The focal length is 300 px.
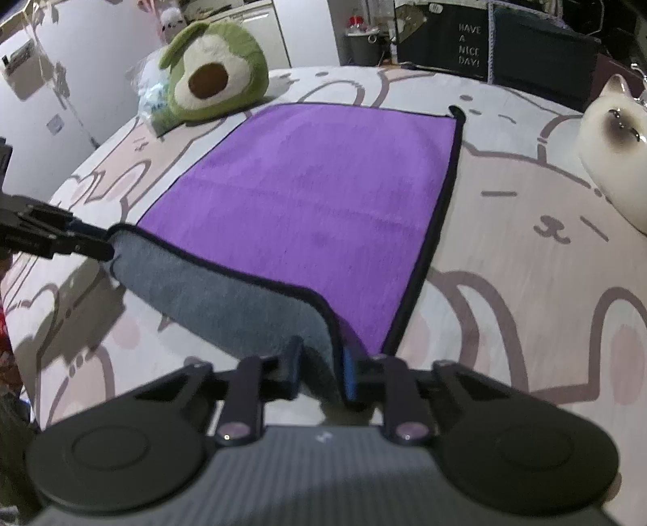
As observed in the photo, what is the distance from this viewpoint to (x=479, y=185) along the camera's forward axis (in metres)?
0.233

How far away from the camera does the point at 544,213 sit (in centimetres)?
20.3

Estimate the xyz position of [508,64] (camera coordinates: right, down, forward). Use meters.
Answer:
(0.613, -0.696, 0.665)

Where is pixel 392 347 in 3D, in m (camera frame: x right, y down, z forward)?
(0.040, 0.042, 0.168)

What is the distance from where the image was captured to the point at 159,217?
0.928 ft

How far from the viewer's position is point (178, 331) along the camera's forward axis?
20.5 cm

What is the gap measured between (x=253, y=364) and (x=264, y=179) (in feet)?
0.750

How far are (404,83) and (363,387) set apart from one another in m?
0.453

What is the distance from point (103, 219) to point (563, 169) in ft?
1.866

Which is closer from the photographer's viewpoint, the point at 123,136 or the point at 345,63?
the point at 123,136

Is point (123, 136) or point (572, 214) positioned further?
point (123, 136)

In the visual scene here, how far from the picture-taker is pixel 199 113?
0.403 metres

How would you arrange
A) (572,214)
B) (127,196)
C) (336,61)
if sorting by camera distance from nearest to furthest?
(572,214) → (127,196) → (336,61)

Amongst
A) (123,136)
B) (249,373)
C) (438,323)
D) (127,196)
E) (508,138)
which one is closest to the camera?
(249,373)

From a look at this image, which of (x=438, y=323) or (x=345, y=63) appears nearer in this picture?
(x=438, y=323)

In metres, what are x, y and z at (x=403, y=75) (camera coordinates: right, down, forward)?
(0.132, -0.329, 0.403)

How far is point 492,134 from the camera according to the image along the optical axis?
0.905ft

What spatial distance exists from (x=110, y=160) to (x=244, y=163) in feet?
1.294

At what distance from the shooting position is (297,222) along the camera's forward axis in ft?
0.782

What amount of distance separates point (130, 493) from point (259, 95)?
0.498 meters

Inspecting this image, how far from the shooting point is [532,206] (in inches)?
8.22

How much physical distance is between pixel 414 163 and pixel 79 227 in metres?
0.334

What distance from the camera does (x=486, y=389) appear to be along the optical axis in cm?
7.1
